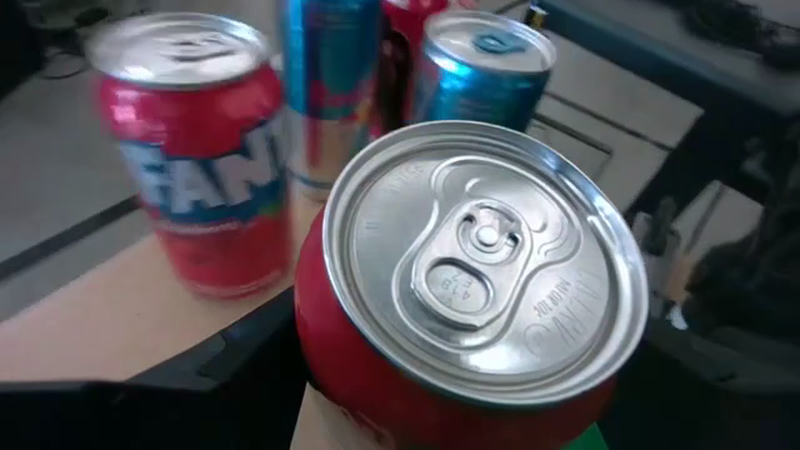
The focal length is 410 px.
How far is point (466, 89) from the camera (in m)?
0.154
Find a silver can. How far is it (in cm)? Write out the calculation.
Location: (488, 60)
Edges: (418, 64), (549, 75)
Size in pixels = √((549 − 418)² + (75 − 64)²) = 131 px
Actual size ≈ 5.2 cm
Distance = focal length × actual size ÷ size in pixels = 410 × 5.2 ÷ 131 = 16.3 cm
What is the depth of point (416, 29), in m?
0.246
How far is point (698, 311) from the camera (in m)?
0.355
